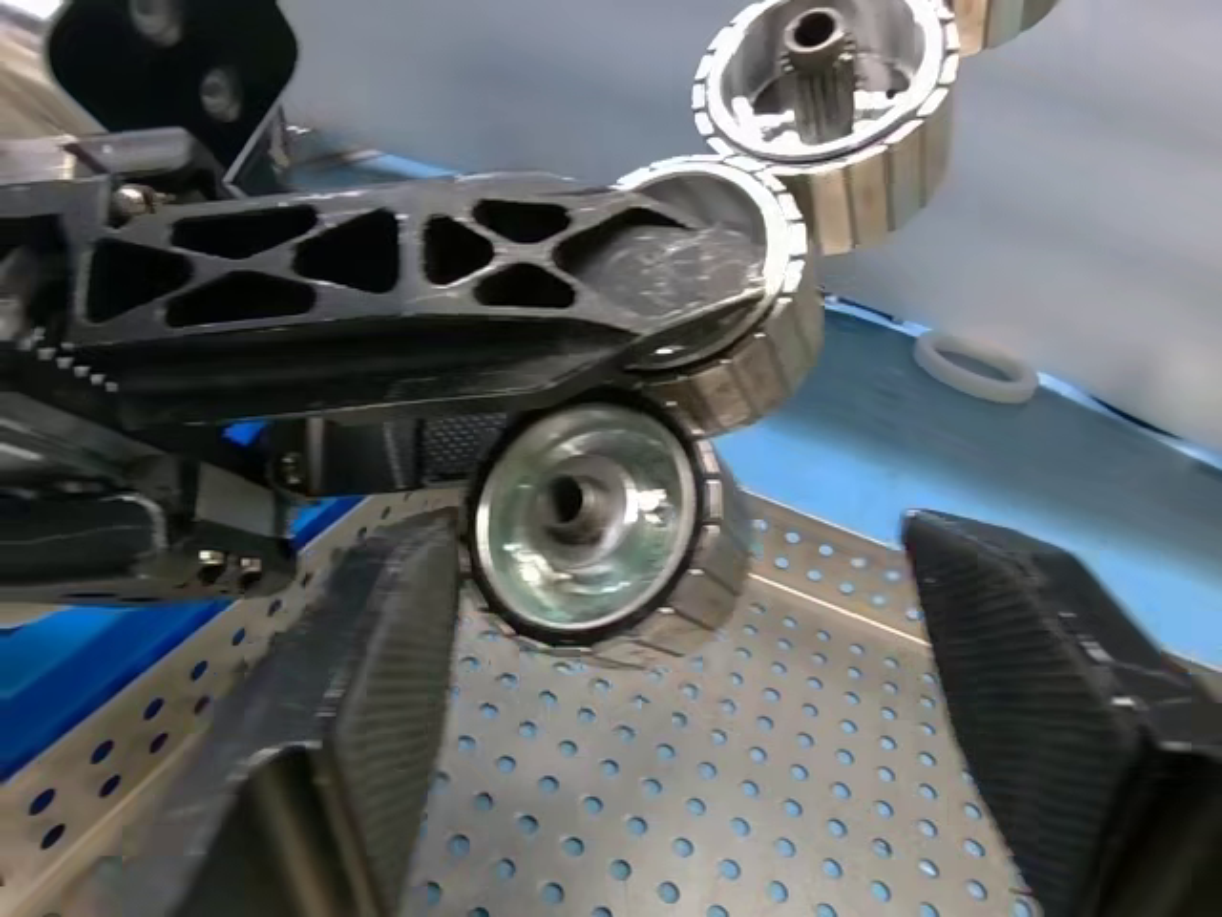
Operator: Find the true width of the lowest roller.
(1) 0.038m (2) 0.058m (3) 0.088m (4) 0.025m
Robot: (1) 0.038m
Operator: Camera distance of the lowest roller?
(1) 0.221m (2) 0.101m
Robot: (2) 0.101m
